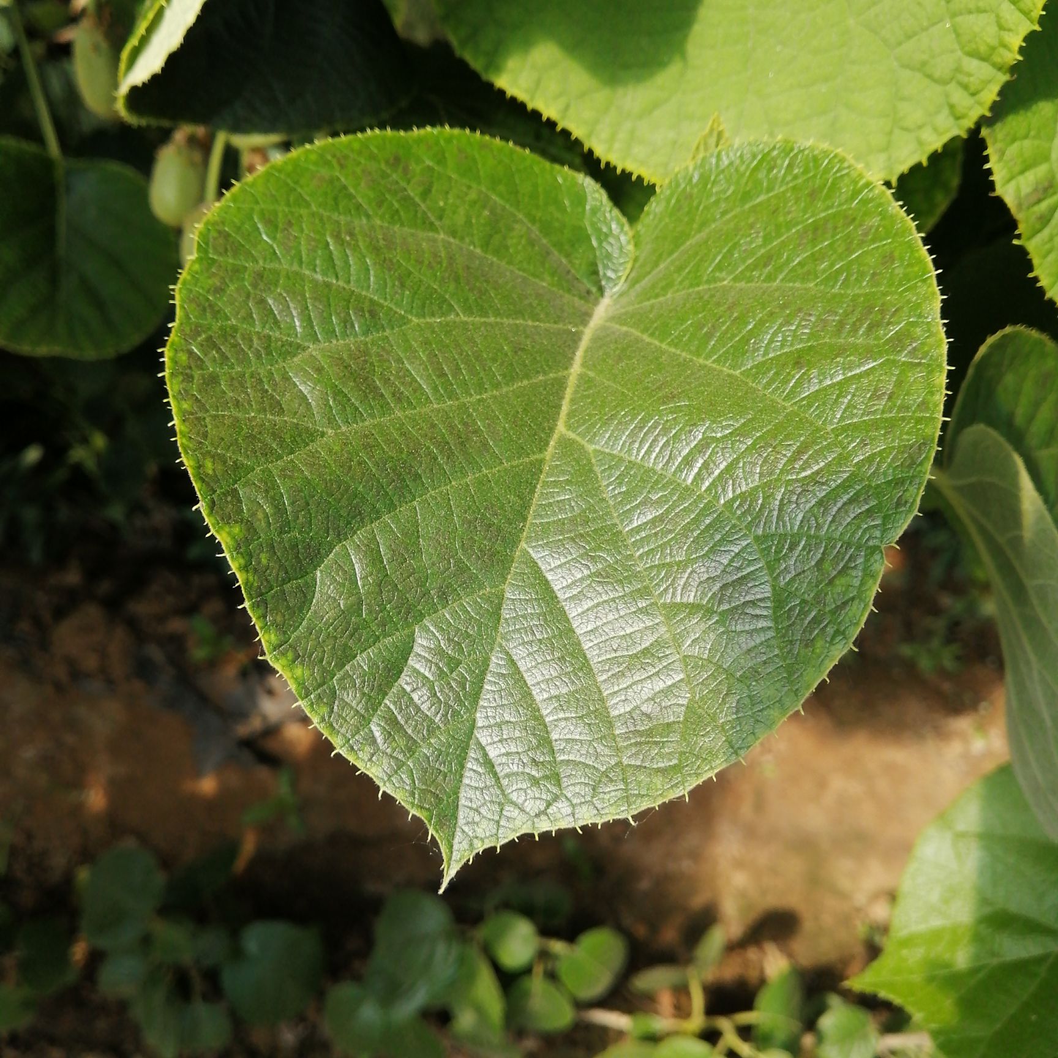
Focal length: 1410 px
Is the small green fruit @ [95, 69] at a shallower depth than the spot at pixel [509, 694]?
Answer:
No
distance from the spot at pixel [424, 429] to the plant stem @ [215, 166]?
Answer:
5.3 inches
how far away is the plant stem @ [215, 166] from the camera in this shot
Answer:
15.0 inches
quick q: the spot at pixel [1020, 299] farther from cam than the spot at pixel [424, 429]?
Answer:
Yes
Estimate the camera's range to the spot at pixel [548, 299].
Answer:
12.4 inches
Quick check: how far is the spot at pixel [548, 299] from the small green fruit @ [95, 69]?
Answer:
6.0 inches
